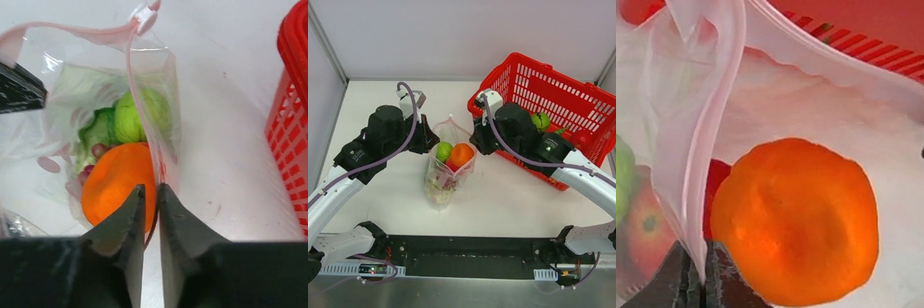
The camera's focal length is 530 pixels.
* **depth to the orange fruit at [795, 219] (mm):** 208
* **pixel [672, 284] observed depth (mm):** 104
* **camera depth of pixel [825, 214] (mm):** 205
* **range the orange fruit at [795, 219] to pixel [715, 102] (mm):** 80
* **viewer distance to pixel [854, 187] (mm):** 207
